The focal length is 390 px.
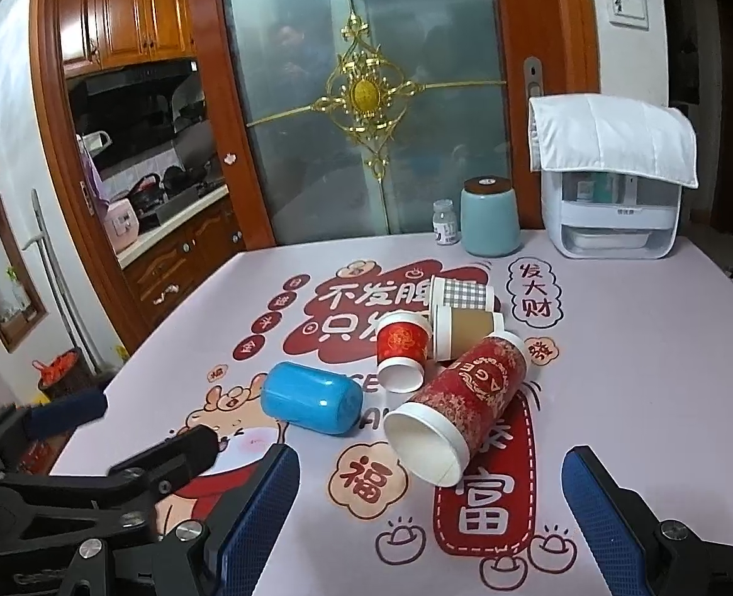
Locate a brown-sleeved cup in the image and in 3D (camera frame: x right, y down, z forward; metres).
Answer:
[467,329], at (0.120, 0.037, 0.446)

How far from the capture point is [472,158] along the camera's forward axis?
2.663 ft

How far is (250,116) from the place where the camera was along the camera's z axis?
87.1 cm

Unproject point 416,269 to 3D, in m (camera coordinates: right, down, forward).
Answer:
(0.092, -0.054, 0.723)

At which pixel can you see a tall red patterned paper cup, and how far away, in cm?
[464, 401], 32.0 cm

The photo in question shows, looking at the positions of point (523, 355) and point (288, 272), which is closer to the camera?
point (523, 355)

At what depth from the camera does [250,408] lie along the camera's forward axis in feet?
1.605

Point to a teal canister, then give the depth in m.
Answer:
(489, 219), 0.672 m

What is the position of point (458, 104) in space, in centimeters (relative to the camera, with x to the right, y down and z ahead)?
(18.2, -42.9, 75.4)

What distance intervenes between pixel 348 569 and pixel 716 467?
0.385 meters

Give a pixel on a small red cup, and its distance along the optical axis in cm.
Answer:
[404, 351], 43.6 cm

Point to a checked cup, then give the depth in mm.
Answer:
(461, 294), 506 mm

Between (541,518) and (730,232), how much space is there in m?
3.571

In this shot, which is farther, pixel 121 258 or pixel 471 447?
pixel 121 258

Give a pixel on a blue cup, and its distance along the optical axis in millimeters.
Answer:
(313,398), 403 millimeters

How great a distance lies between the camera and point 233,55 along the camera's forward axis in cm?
78.3

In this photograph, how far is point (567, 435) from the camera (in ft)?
1.117

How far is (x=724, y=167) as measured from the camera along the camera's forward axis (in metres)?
2.039

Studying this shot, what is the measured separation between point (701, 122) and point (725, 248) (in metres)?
1.126

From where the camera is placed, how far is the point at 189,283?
1805 millimetres

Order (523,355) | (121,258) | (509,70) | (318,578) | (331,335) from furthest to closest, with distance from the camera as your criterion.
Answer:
(121,258)
(509,70)
(331,335)
(523,355)
(318,578)

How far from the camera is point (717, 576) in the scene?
41mm

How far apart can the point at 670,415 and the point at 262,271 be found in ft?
2.717
